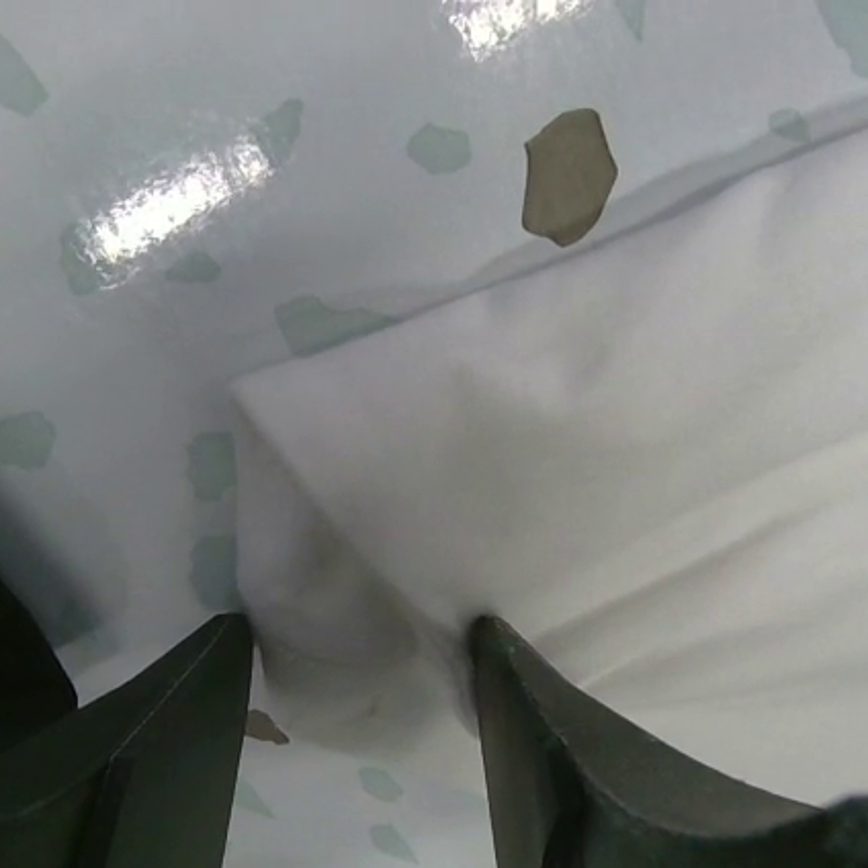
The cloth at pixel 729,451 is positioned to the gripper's right.
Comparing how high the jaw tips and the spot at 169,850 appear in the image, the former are higher.
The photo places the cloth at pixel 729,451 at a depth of 13.4cm.
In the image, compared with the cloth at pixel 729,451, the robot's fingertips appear lower.
